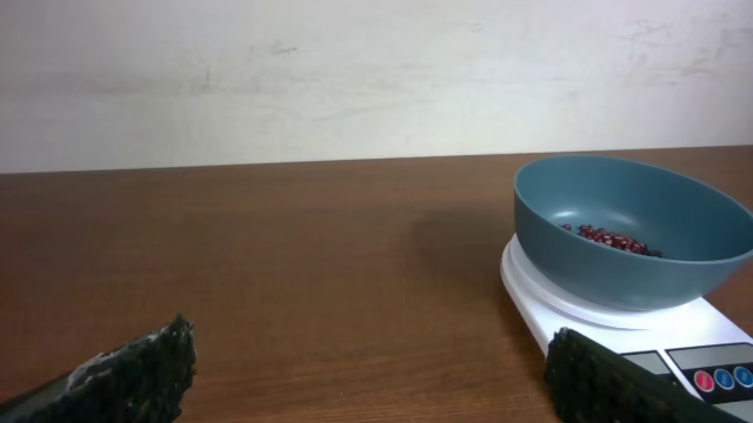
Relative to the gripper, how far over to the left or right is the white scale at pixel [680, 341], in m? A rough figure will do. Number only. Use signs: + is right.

+0.22

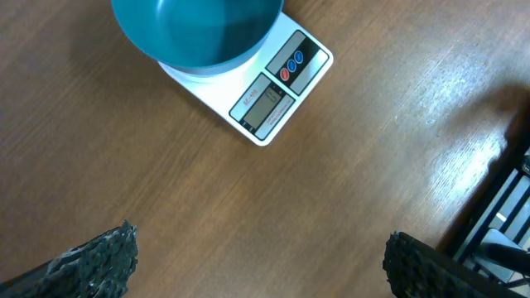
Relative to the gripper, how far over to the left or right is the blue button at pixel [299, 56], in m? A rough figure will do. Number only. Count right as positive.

+0.04

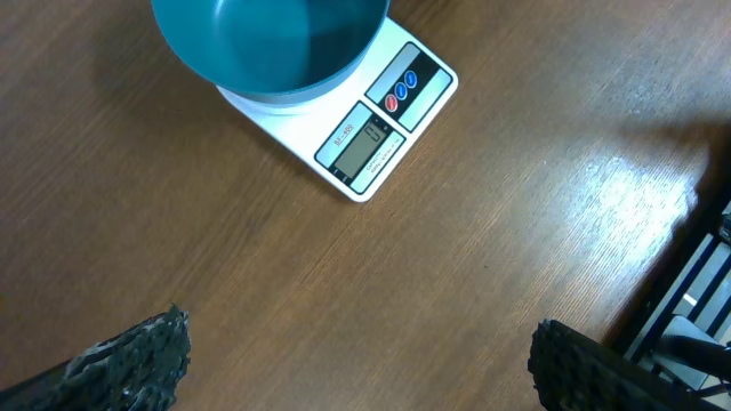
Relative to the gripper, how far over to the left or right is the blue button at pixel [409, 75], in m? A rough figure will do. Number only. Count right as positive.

+0.04

